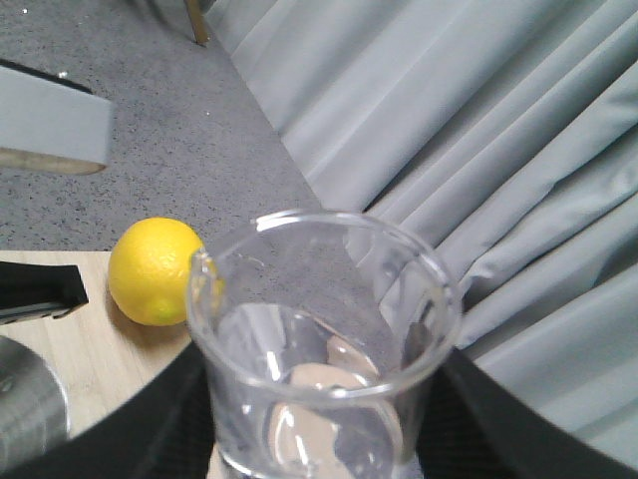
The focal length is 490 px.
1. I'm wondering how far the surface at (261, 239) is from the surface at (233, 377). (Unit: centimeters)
3.1 cm or so.
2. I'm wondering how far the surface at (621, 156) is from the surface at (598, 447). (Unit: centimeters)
30.3 cm or so.
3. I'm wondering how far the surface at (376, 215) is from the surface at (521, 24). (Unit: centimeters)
28.0 cm or so.
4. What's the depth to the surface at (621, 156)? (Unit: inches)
I'd say 19.2 in.
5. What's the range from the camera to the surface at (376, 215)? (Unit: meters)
It's 0.657 m away.
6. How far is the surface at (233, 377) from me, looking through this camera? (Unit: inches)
Close to 3.1 in.
